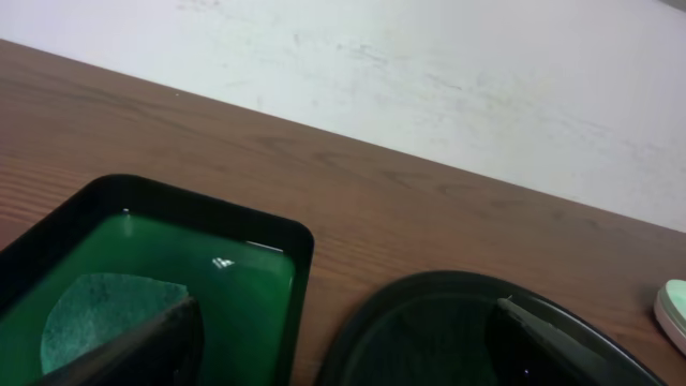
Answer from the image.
How far in the gripper's pointing direction does the dark tray at 136,226 lie beyond the fingertips, in millimetres? No need to be exact. Number only.
180

What direction, left or right, puts the gripper in line with the dark tray at 136,226?
left

